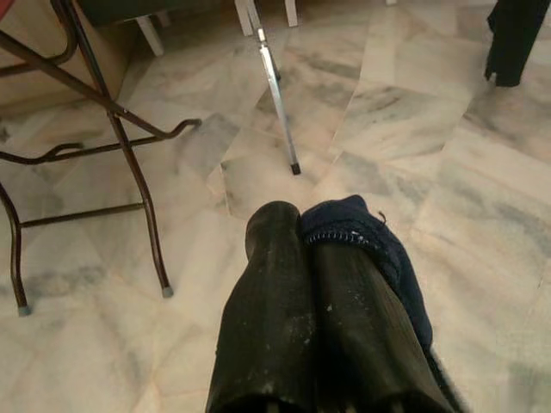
- Compared with the spot at (x=109, y=323), is the spot at (x=391, y=107) closer to the camera?
- No
- Compared with the spot at (x=307, y=238), is the spot at (x=256, y=197) closer to the camera?
- No
- Checking: how far is the spot at (x=516, y=94) from my camera right now?
- 99 cm
- Say the depth of the spot at (x=329, y=157).
- 99 cm
- What depth does the camera see the spot at (x=370, y=86) at?
- 112 cm
